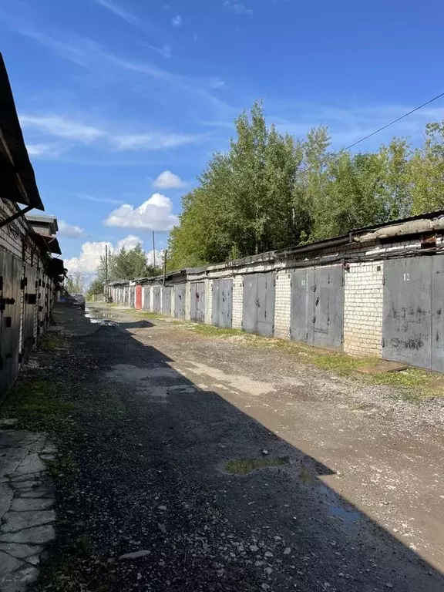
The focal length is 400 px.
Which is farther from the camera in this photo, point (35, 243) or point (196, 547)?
point (35, 243)

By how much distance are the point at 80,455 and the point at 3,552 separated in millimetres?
1502

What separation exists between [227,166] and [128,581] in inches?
1125

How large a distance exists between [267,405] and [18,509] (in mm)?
3864

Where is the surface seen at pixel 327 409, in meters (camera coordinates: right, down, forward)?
(1.55, 1.68, 5.83)

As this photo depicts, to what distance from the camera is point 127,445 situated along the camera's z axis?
4.23 meters

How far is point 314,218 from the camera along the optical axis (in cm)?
2644

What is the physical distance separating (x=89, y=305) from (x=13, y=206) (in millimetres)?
46834

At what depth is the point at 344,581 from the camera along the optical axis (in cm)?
229

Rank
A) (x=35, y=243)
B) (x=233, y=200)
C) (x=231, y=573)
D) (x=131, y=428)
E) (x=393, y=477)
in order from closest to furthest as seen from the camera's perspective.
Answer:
(x=231, y=573)
(x=393, y=477)
(x=131, y=428)
(x=35, y=243)
(x=233, y=200)

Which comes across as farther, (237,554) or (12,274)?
(12,274)

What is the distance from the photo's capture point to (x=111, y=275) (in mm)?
73750

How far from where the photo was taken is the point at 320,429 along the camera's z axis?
4945 millimetres

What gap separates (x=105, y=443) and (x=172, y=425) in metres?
0.97

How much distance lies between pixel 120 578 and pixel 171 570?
29cm

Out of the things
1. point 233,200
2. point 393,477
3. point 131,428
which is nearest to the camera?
point 393,477

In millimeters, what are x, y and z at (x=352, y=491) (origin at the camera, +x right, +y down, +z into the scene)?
(1121, 1676, 3393)

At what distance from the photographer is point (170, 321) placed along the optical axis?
80.2 ft

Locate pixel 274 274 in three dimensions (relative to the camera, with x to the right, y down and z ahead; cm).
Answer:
(190, -77, 1445)

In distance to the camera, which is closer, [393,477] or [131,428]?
[393,477]

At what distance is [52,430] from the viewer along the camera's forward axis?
4.50m

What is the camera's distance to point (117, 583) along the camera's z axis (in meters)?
2.18

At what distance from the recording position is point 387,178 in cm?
2562
